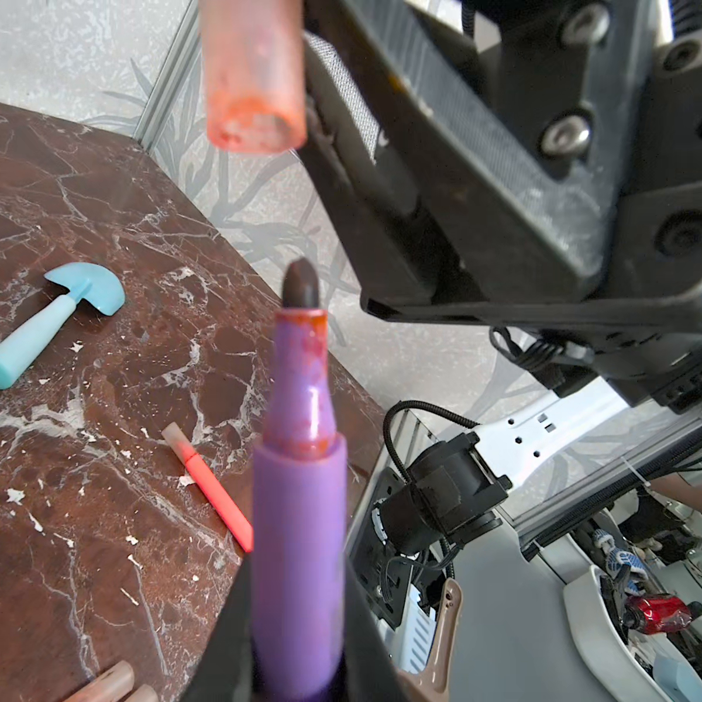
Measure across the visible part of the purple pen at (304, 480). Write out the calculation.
True size ≈ 1.4 cm
Edges: (253, 479), (345, 481)
Size in pixels = √((345 - 253)² + (481 - 479)²) = 92 px
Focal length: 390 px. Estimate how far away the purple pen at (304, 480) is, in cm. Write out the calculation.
Depth = focal length × true size / size in pixels = 390 × 1.4 / 92 = 5.9 cm
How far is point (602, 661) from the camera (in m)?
0.537
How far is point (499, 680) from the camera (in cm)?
43.2
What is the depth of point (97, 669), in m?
0.230
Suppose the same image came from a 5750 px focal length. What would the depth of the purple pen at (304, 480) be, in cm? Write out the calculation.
Depth = focal length × true size / size in pixels = 5750 × 1.4 / 92 = 87.5 cm
